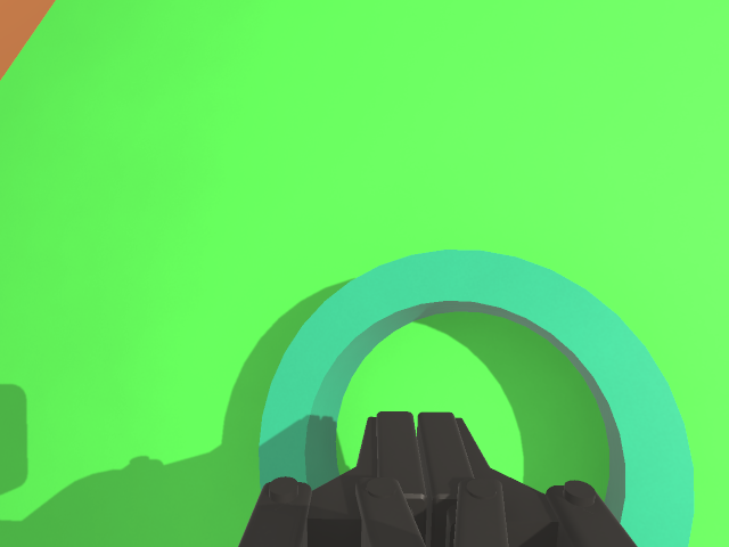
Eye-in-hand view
The spot at pixel x=351, y=301 appears at a camera distance of 5.6 inches.
Relative to the camera, the spot at pixel x=525, y=109 sits at a depth of 6.4 inches.
From the look of it, the spot at pixel x=396, y=384 is 6.3 inches from the camera.
The range from the camera to the spot at pixel x=523, y=438 is 5.8 inches.
As for the spot at pixel x=289, y=447 and the spot at pixel x=113, y=59, the farther away is the spot at pixel x=113, y=59.
The spot at pixel x=163, y=64 sits 8.2 inches from the camera.
The vector from the spot at pixel x=163, y=64 to the spot at pixel x=523, y=438 has a length of 7.3 inches.
